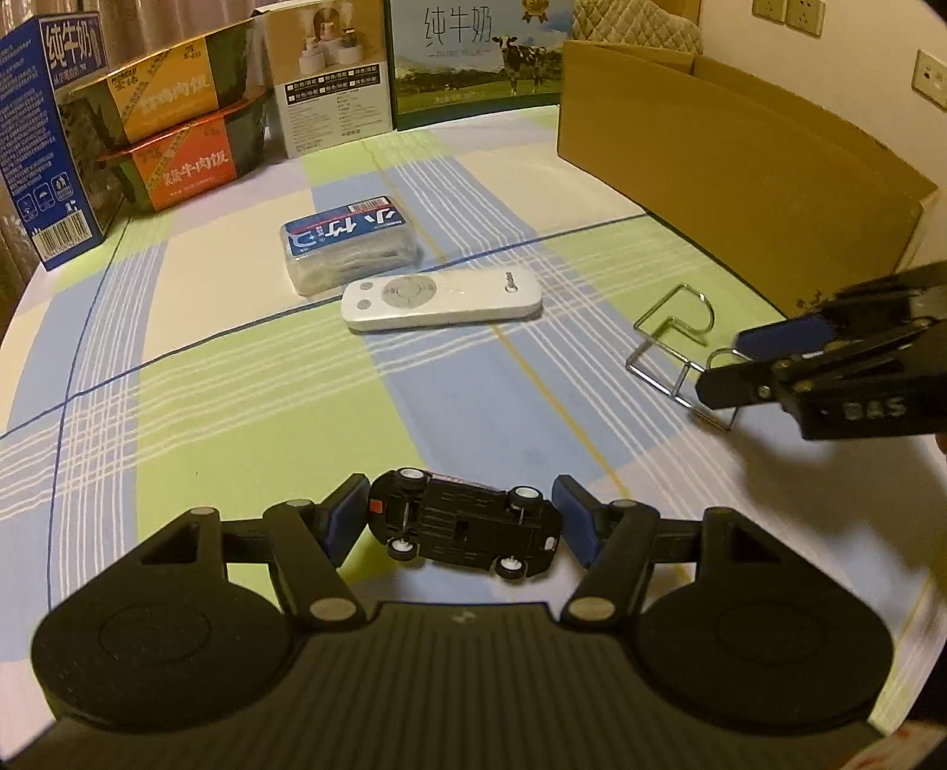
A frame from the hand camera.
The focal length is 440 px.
Tell me the distance from the viewpoint to the white remote at column 465, row 295. Roughly is fine.
Answer:
Approximately 25 cm.
Okay, and how long is the white remote at column 465, row 295? Roughly is fine.
Answer:
Approximately 11 cm.
So how far away from us is the black toy car at column 425, row 514 in this picture? Roughly is fine.
Answer:
Approximately 14 cm.
